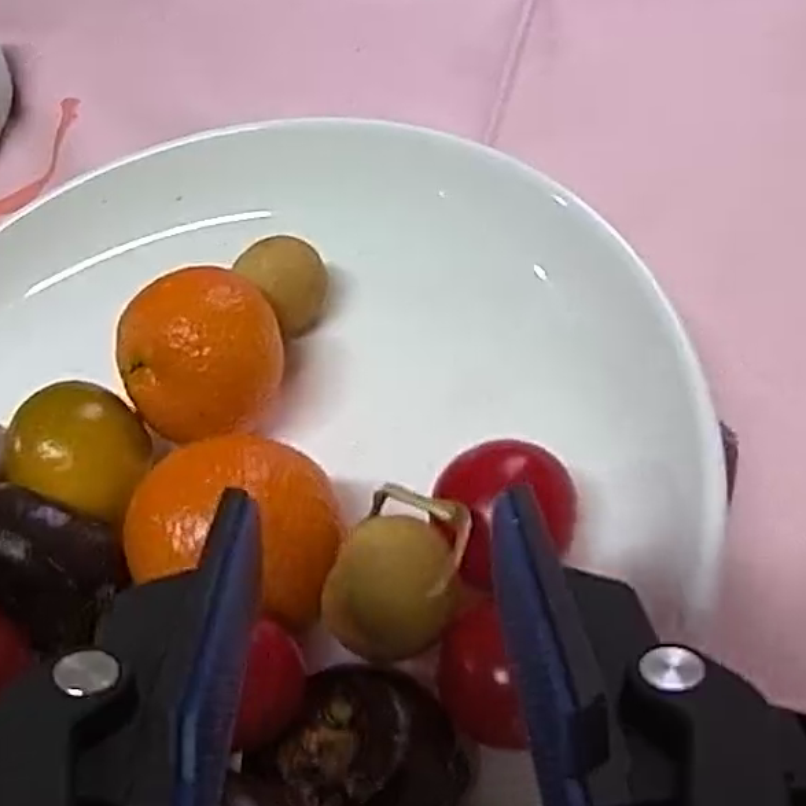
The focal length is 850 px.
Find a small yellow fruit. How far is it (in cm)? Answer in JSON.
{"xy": [393, 588], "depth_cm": 14.6}
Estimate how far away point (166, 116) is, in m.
0.332
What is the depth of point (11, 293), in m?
0.265
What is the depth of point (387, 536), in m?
0.152
